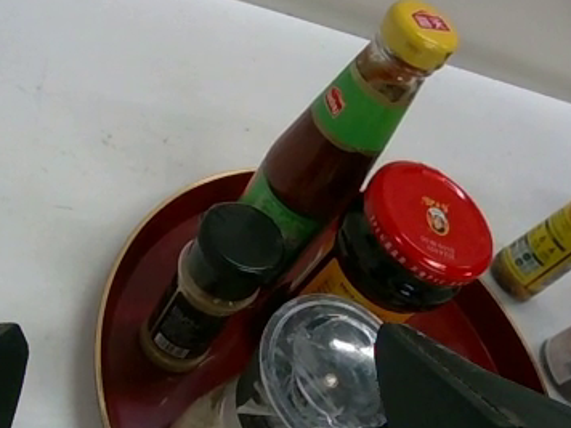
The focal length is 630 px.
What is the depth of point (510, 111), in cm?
65.8
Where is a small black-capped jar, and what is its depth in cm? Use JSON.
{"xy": [234, 255], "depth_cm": 26.5}
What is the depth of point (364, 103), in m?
0.281
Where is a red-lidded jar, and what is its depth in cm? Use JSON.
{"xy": [413, 242], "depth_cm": 26.9}
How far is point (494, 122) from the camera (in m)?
0.633
